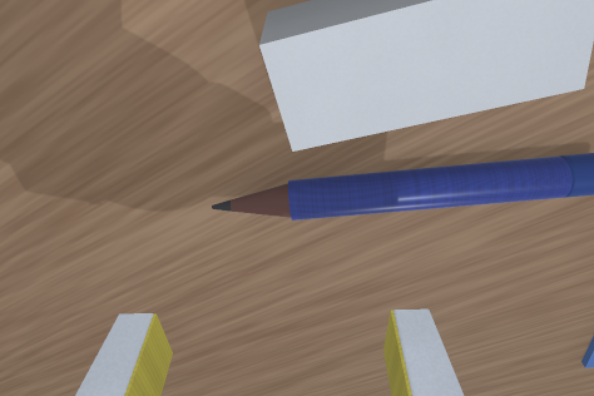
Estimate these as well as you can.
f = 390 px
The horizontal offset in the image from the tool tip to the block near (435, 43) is 38 millimeters right.
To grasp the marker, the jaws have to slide right.
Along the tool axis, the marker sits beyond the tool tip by 46 millimeters.
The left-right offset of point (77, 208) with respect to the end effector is 84 millimeters left.
